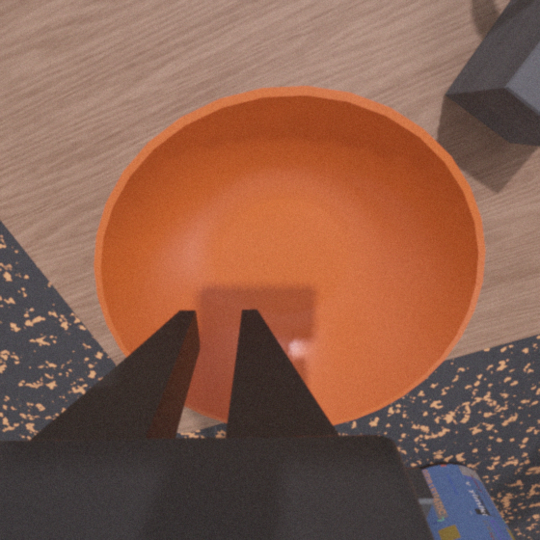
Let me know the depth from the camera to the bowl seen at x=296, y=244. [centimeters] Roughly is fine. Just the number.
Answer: 19
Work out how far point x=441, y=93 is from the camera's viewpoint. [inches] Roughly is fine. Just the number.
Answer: 6
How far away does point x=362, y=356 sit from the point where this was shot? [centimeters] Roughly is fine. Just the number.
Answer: 20
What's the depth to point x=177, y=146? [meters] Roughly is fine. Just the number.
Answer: 0.13
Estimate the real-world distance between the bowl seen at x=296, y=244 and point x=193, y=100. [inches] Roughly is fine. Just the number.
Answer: 4
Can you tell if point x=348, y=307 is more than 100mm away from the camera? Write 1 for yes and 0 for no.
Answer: 1
